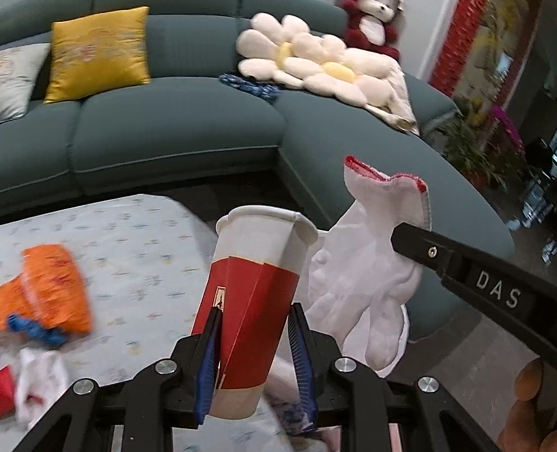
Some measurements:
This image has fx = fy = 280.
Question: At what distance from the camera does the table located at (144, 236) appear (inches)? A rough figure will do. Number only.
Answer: 15

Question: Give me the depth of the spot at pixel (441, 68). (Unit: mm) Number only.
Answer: 1397

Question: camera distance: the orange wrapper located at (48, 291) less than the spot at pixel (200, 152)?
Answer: Yes.

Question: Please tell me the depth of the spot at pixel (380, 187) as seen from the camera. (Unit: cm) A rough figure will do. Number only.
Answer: 16

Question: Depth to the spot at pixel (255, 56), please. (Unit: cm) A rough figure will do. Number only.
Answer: 117

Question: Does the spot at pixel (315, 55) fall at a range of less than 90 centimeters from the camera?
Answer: No.

